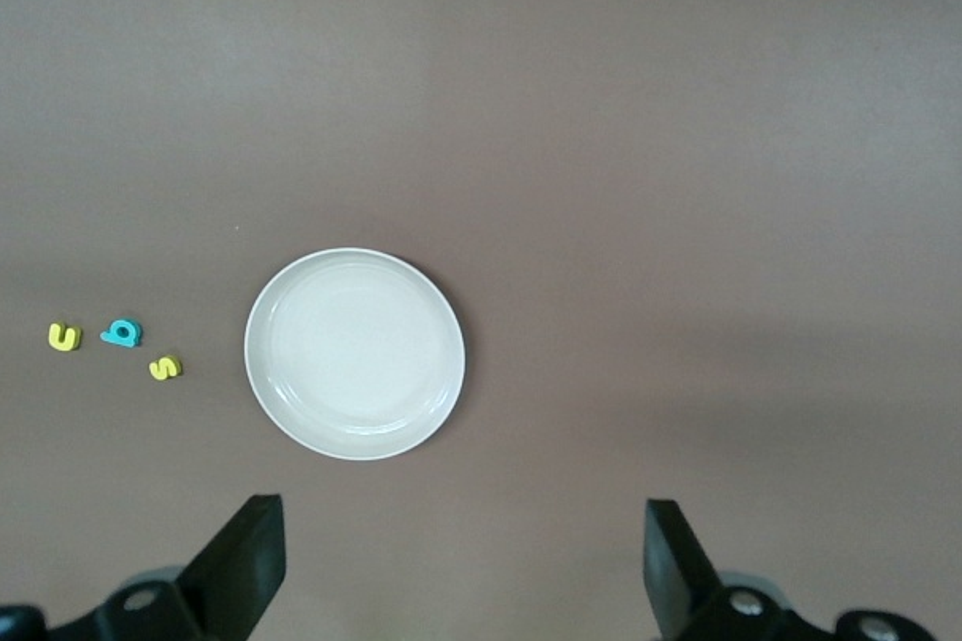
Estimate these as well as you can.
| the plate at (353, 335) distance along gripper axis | 40.6 centimeters |
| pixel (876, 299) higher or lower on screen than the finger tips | Higher |
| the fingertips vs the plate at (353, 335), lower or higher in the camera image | Lower |
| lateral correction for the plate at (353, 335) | Left |
